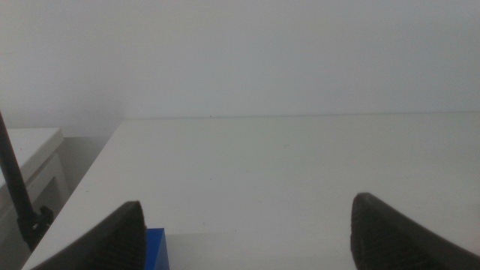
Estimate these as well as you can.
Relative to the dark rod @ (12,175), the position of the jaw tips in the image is lower.
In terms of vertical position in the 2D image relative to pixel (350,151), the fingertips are further down.
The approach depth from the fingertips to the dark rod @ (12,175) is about 276 millimeters.
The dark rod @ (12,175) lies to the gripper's left.
